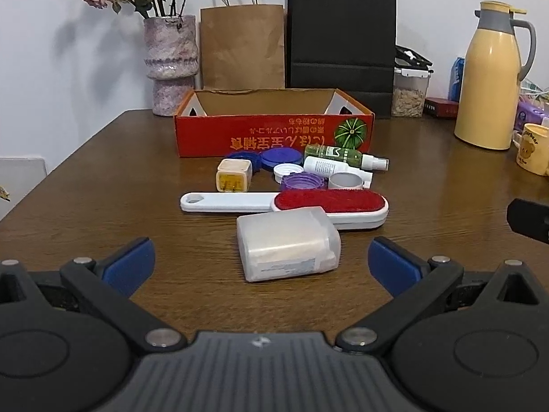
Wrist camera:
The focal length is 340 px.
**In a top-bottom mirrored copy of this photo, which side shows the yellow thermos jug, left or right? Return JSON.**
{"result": "right"}

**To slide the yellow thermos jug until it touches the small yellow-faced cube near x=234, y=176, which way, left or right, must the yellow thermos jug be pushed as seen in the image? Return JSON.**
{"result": "left"}

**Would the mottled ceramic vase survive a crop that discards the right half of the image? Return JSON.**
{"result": "yes"}

